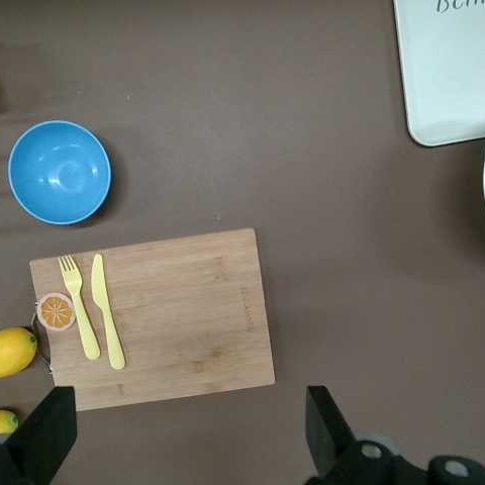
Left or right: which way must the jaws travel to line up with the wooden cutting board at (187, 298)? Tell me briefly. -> Left, I think.
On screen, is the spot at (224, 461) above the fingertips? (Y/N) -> N.
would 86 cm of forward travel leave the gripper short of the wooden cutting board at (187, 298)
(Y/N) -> N
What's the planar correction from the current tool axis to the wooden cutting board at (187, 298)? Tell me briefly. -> You'd move 3.2 cm to the left and 4.8 cm down.
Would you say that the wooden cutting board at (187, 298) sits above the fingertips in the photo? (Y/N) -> Y.
